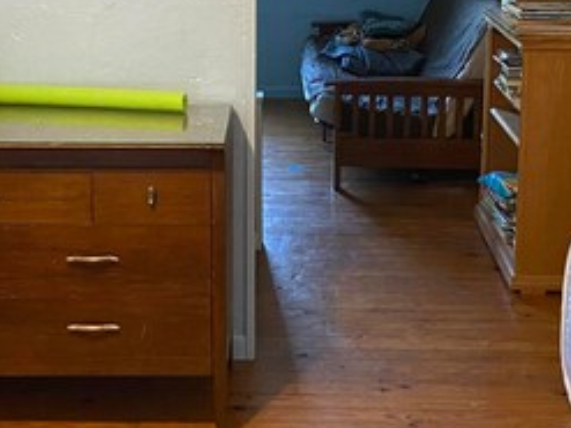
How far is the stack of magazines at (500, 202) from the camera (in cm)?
410.2
